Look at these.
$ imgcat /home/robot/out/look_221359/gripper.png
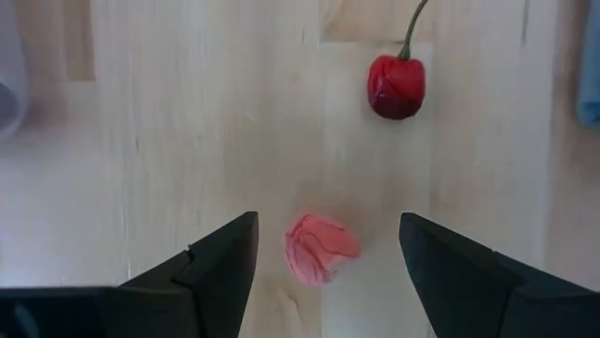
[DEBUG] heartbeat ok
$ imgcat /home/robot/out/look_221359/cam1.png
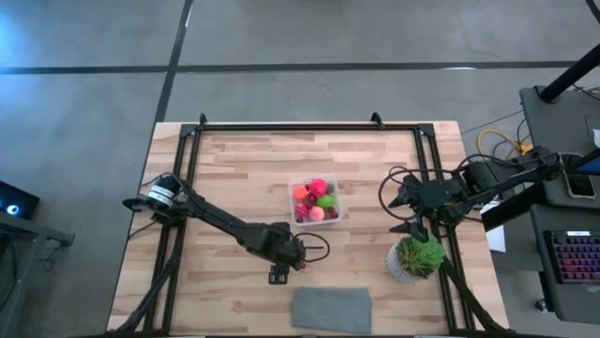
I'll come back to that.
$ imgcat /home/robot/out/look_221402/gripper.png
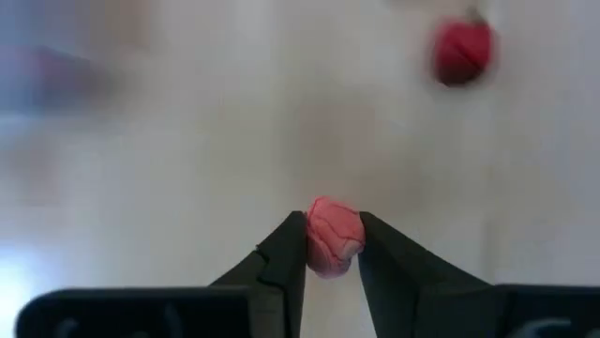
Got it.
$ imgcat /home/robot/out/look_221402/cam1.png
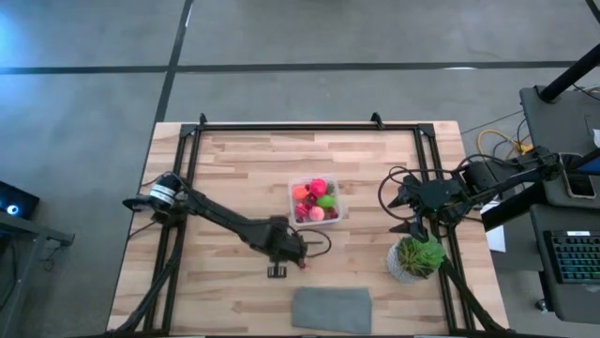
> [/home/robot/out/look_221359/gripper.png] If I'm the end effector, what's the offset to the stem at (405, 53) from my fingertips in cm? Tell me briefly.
2.9 cm right, 5.9 cm up and 2.8 cm forward from the fingertips.
